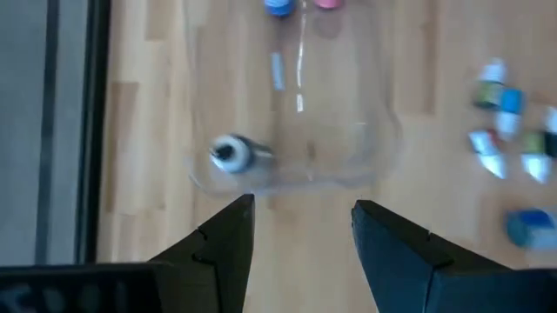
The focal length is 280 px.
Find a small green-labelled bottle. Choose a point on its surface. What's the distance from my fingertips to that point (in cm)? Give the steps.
Where the fingertips would meet: pixel (306, 209), depth ≈ 11.0 cm
Small green-labelled bottle: pixel (493, 73), depth ≈ 30.8 cm
Forward = object depth − fingertip depth = 30.8 − 11.0 = 19.8 cm
Right of the fingertips ≈ 22.5 cm
Down from the fingertips ≈ -11.4 cm
Total distance = √(forward² + right² + down²) = √(19.8² + 22.5² + (-11.4)²) = 32.1 cm
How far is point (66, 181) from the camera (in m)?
0.408
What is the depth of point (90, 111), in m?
0.401
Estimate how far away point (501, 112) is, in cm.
29.6
